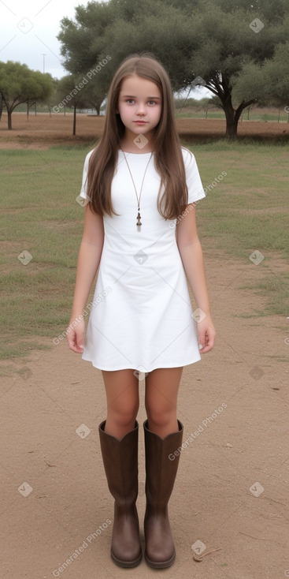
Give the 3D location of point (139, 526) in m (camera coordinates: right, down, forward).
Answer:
(-0.02, 0.88, 2.56)

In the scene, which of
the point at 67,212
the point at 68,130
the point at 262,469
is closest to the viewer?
the point at 262,469

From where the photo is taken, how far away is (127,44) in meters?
23.6

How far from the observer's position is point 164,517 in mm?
2375

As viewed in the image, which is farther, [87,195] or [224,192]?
[224,192]

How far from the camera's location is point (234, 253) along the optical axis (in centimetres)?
751

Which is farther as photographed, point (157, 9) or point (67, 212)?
point (157, 9)

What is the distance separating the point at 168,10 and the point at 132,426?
977 inches

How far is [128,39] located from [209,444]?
2239 cm

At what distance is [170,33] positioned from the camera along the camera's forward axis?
2298 cm

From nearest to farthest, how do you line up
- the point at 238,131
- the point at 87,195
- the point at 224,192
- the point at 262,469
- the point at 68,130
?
1. the point at 87,195
2. the point at 262,469
3. the point at 224,192
4. the point at 238,131
5. the point at 68,130

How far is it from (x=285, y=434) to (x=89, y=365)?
140 cm

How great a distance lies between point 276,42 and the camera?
76.7 feet

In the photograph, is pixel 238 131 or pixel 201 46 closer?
pixel 201 46

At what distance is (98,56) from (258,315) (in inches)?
924

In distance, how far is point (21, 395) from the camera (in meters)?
3.81

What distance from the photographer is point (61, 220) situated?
9398 mm

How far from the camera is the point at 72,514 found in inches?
105

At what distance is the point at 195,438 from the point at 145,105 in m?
1.75

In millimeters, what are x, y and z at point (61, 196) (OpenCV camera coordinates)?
(-1386, -1564, 11500)

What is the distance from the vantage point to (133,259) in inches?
84.0

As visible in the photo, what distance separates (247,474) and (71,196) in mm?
9021

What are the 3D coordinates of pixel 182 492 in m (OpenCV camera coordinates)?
(0.16, 0.83, 2.82)
